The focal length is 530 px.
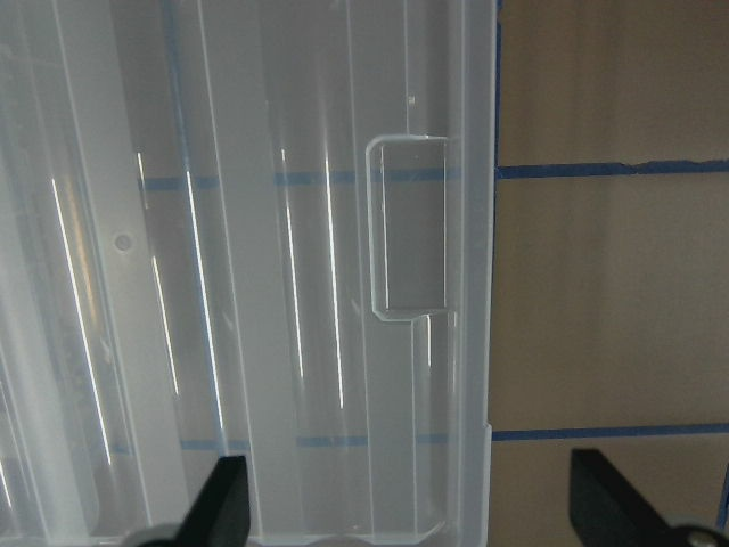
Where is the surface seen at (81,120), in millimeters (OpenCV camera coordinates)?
(-217, -117, 402)

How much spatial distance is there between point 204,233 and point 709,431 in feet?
1.597

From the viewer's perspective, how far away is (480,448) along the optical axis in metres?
0.277

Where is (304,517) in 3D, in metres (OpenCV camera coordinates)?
(-0.060, 0.237, 0.513)

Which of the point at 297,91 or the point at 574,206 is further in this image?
the point at 574,206

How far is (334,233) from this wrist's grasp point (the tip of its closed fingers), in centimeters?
28.8

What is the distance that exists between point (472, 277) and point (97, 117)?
32.2 cm

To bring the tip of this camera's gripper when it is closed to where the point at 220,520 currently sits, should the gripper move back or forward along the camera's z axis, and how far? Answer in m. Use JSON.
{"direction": "back", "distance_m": 0.042}

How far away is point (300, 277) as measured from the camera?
44.1cm

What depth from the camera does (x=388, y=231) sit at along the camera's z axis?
1.414 ft

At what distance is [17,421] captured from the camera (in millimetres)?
441

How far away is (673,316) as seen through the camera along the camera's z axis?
455mm

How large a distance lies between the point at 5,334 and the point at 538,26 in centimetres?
48.0

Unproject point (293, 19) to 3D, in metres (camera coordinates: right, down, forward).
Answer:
(-0.053, -0.184, 0.384)

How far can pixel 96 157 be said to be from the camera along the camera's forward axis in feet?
1.346

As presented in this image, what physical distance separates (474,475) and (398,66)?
287 mm

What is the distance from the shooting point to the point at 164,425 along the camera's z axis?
479mm

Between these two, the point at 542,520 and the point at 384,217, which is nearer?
the point at 384,217

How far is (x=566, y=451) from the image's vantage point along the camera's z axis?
1.621 ft

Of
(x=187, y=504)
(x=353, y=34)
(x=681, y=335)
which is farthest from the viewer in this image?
(x=187, y=504)

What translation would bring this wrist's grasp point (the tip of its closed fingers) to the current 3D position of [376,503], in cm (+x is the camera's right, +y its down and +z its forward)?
(-0.3, 16.3, 34.9)

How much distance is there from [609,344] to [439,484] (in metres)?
0.204

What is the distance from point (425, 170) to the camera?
0.417 meters

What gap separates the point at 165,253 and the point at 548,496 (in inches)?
16.41

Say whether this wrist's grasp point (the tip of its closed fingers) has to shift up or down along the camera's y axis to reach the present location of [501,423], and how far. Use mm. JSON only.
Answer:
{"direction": "down", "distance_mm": 79}

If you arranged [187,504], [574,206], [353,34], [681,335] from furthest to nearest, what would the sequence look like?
[187,504] → [681,335] → [574,206] → [353,34]

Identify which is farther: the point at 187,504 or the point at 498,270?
the point at 187,504
